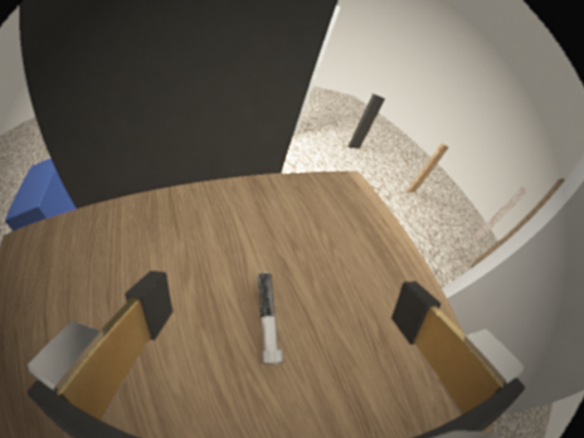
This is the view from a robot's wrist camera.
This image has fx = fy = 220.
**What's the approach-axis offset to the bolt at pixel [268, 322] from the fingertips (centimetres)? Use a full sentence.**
Along the gripper's pointing direction, the bolt at pixel [268, 322] lies ahead of the fingertips by 8.0 centimetres.

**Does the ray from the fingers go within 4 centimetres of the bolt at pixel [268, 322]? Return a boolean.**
False

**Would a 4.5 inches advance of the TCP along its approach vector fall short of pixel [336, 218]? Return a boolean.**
True

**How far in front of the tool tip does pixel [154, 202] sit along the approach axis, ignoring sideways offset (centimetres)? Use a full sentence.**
In the gripper's forward direction, the gap from the tips to pixel [154, 202] measures 18.9 centimetres.

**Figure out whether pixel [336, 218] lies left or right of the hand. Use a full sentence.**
To grasp pixel [336, 218], the jaws have to slide right.

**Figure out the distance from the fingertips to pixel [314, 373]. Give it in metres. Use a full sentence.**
Right now, pixel [314, 373] is 0.146 metres from the gripper tips.

